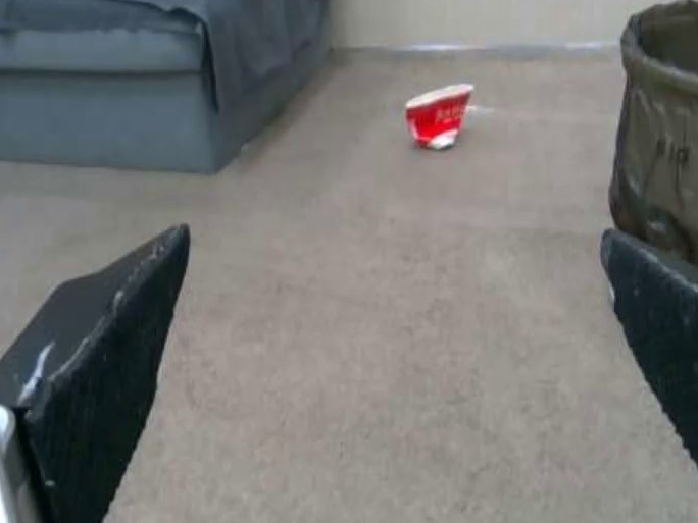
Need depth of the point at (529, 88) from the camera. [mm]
Roughly 1272 millimetres.
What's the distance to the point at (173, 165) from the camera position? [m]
Roughly 1.020 metres.
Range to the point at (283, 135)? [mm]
Roughly 1147 millimetres.
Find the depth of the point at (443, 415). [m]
Roughly 0.520 metres.
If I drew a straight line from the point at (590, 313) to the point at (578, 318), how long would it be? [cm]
Roughly 2.0 centimetres.
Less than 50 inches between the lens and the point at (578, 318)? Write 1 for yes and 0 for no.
1
